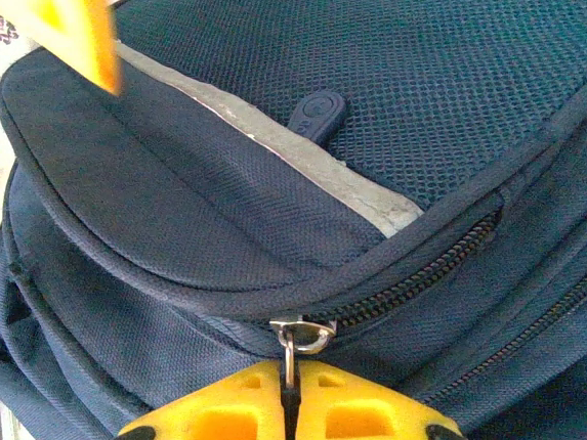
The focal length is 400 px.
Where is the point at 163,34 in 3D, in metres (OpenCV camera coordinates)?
(-0.051, -0.073, 0.158)

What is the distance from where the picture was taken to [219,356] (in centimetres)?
9.9

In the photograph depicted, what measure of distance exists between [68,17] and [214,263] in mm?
55

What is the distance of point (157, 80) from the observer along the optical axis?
13.0 cm

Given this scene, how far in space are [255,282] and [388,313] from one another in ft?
0.10

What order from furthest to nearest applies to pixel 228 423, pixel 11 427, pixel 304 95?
pixel 11 427 > pixel 304 95 > pixel 228 423

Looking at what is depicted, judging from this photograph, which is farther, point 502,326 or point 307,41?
point 307,41

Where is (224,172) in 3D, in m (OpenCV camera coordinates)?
(-0.018, -0.012, 0.104)

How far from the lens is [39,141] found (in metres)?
0.12

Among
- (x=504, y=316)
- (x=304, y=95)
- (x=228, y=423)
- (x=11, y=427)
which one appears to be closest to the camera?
(x=228, y=423)

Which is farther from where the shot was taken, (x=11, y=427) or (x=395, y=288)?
(x=11, y=427)

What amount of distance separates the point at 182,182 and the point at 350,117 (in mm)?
49

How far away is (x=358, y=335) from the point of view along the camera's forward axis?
0.299 feet

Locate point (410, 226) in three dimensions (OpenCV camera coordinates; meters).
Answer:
(0.023, 0.001, 0.081)

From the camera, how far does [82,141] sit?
12.1 centimetres

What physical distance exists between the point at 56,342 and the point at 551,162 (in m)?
0.14

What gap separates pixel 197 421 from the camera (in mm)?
67

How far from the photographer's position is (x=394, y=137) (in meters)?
0.10

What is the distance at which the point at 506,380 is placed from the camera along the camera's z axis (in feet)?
0.34

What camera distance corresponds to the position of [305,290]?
79 millimetres

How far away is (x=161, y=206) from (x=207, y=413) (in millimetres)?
53

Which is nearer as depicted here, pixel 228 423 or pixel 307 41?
pixel 228 423

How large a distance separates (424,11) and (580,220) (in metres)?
0.08
